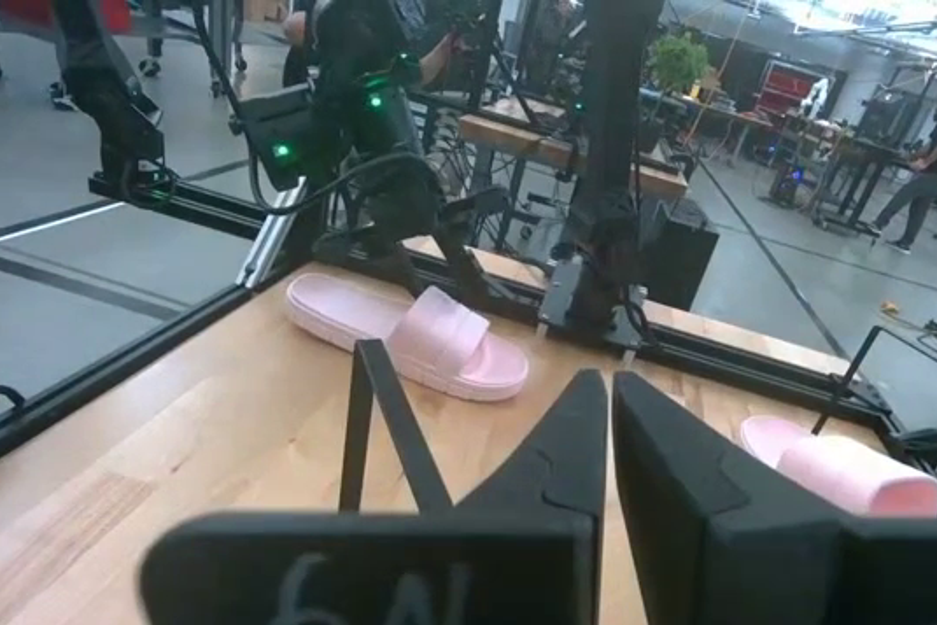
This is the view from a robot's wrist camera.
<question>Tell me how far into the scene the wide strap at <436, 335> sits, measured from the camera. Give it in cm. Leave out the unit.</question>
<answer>50.5</answer>
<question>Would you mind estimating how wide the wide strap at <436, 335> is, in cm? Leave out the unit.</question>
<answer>6.9</answer>
